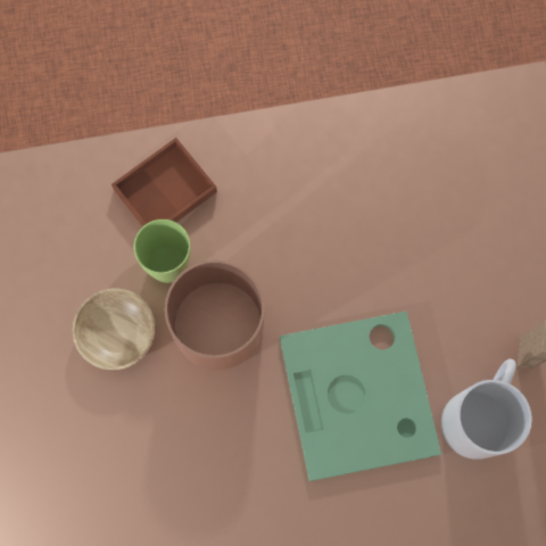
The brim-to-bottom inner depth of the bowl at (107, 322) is 1.0 inches.
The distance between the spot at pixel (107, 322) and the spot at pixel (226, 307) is 5.9 inches.
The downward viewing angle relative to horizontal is 76°.
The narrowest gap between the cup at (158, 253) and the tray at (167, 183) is 0.5 inches.
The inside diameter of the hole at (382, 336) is 1.2 inches.
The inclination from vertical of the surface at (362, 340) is 90°.
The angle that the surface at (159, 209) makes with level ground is 0°.
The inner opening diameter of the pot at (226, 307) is 4.2 inches.
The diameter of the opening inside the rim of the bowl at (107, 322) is 3.7 inches.
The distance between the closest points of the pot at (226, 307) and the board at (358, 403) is 0.8 inches.
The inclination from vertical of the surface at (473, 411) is 90°.
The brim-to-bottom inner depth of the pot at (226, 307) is 3.8 inches.
